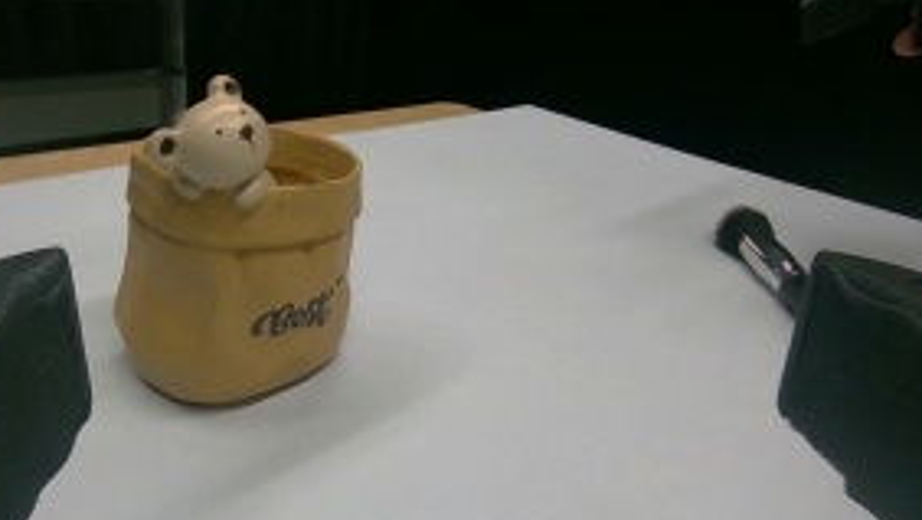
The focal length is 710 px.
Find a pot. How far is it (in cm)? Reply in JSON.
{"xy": [240, 279], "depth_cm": 21.9}
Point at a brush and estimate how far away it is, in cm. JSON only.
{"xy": [763, 256], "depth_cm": 38.8}
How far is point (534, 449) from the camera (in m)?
0.241
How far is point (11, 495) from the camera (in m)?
0.075
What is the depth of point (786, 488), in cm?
23.8
